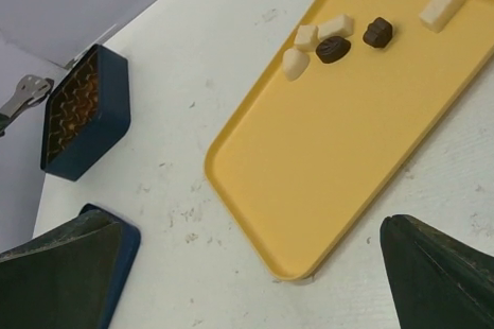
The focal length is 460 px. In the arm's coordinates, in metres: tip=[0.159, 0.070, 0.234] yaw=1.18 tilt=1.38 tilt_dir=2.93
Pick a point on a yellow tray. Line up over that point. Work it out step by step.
Yellow tray: at (323, 133)
Spot straight below the gripper: (483, 301)
Gap right in the picture ≈ -0.118 m
Gap up in the picture ≈ 0.173 m
Picture right, in the arm's axes = (cos(yaw), sin(yaw)) = (cos(1.18), sin(1.18)) = (0.381, 0.925)
Picture up, in the arm's axes = (-sin(yaw), cos(yaw)) = (-0.925, 0.381)
Move = gap right · picture right + gap up · picture up = -0.118 · (0.381, 0.925) + 0.173 · (-0.925, 0.381) = (-0.205, -0.043) m
Goal = tip + move = (0.159, 0.070) + (-0.205, -0.043) = (-0.046, 0.027) m
Distance to move = √((-0.205)² + (-0.043)²) = 0.209 m
Already lined up (within 0.02 m)? 0.209 ≥ 0.02, so no
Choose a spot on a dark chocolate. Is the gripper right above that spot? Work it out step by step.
Dark chocolate: at (333, 48)
Spot straight below the gripper: (483, 301)
Gap right in the picture ≈ -0.092 m
Gap up in the picture ≈ 0.256 m
Picture right, in the arm's axes = (cos(yaw), sin(yaw)) = (cos(1.18), sin(1.18)) = (0.381, 0.925)
Picture up, in the arm's axes = (-sin(yaw), cos(yaw)) = (-0.925, 0.381)
Move = gap right · picture right + gap up · picture up = -0.092 · (0.381, 0.925) + 0.256 · (-0.925, 0.381) = (-0.272, 0.012) m
Goal = tip + move = (0.159, 0.070) + (-0.272, 0.012) = (-0.113, 0.082) m
Distance to move = √((-0.272)² + 0.012²) = 0.272 m
Lined up (within 0.02 m)? 0.272 ≥ 0.02, so no
